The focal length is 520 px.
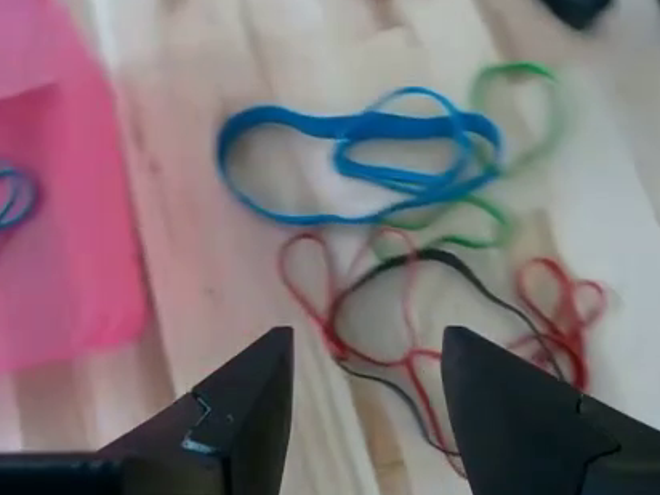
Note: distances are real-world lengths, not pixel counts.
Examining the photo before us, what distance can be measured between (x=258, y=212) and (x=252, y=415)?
224 mm

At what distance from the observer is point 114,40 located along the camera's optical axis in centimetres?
32.2

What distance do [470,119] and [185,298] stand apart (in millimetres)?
177

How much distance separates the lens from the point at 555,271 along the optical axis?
0.261m

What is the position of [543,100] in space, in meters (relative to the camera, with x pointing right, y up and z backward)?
(0.117, 0.080, -0.285)

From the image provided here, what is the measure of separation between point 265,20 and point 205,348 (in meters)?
0.196

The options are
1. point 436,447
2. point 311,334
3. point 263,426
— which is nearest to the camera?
point 263,426

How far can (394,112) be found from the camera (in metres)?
0.292

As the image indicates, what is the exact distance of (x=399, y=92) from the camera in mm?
292

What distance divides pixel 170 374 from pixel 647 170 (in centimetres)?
27.1

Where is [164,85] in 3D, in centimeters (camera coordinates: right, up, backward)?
(-9.9, 9.6, -31.1)

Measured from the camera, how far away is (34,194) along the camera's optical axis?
301 mm

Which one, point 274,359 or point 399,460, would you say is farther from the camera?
point 399,460

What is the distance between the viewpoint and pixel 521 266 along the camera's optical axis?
26.4 cm

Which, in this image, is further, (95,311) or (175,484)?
(95,311)

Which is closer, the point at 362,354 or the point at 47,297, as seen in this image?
the point at 362,354

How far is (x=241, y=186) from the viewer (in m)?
0.291

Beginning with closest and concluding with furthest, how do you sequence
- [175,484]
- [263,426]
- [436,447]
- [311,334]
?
1. [175,484]
2. [263,426]
3. [436,447]
4. [311,334]

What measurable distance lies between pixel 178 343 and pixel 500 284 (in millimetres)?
170

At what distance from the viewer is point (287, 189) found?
288 millimetres

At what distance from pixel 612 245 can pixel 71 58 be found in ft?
1.045

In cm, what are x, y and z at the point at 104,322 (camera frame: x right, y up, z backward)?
(-12.2, -4.1, -27.9)

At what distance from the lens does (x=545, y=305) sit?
258mm
